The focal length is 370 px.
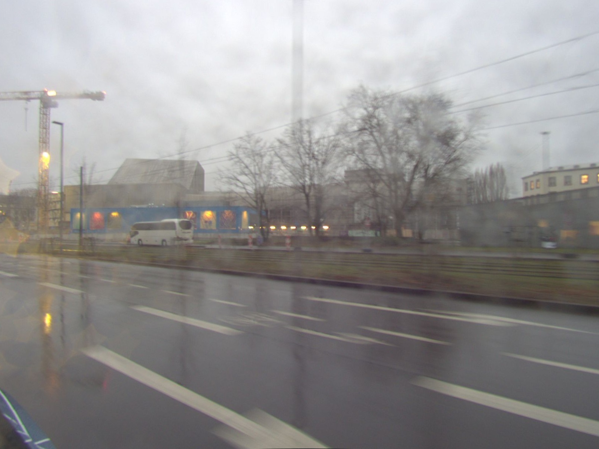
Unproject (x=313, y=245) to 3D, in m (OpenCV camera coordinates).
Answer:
(1.71, 2.53, 46.00)

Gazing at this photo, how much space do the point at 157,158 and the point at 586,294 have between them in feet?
50.4

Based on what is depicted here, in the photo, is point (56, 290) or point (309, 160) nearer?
point (56, 290)

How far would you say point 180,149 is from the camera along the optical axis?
16917 mm

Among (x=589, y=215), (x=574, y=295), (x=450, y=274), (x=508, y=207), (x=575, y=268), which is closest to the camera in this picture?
(x=574, y=295)

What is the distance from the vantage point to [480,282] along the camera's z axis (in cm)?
930

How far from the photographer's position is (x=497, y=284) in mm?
8732

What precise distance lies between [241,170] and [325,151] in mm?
11761

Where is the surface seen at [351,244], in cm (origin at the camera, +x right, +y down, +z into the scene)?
(609, 226, 4332)

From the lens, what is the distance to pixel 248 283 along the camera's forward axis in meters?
10.9

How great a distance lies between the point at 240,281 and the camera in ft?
36.5

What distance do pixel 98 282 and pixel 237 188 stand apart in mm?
39537

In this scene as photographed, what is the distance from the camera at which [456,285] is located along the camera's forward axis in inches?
339

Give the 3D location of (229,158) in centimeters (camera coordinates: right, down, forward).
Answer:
(-898, -818, 4803)

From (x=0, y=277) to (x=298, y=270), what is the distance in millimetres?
10364

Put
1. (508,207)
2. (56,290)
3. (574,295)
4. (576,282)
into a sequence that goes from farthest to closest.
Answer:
(508,207), (56,290), (576,282), (574,295)

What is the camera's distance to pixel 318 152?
46.2m

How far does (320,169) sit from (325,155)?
134 inches

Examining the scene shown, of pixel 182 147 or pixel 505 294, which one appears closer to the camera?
pixel 505 294

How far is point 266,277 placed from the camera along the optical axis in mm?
11282

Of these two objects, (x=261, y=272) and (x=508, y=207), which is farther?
(x=508, y=207)

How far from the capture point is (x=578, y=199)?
3290cm

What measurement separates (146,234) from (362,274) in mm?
47915
